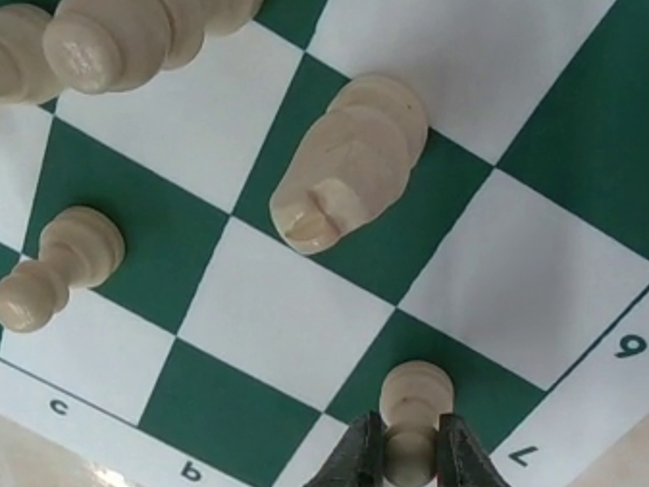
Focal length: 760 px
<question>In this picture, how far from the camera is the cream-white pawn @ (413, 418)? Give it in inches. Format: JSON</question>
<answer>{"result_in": 5.8}</answer>
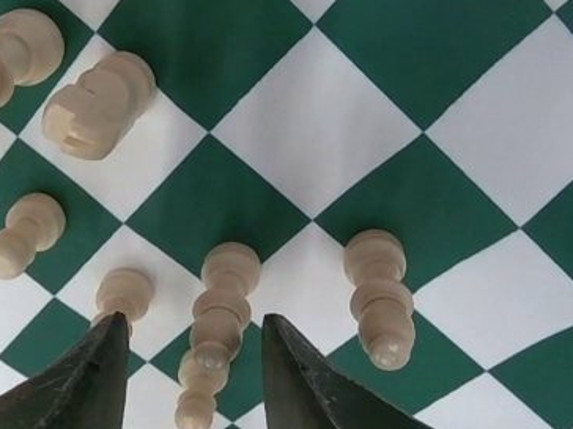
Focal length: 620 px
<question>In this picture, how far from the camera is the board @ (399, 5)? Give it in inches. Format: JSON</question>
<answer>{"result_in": 5.7}</answer>
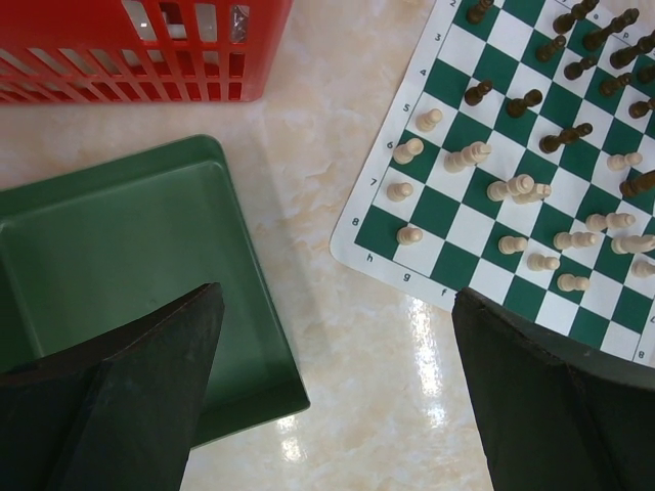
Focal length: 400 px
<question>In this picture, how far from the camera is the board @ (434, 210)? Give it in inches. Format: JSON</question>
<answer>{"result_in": 13.9}</answer>
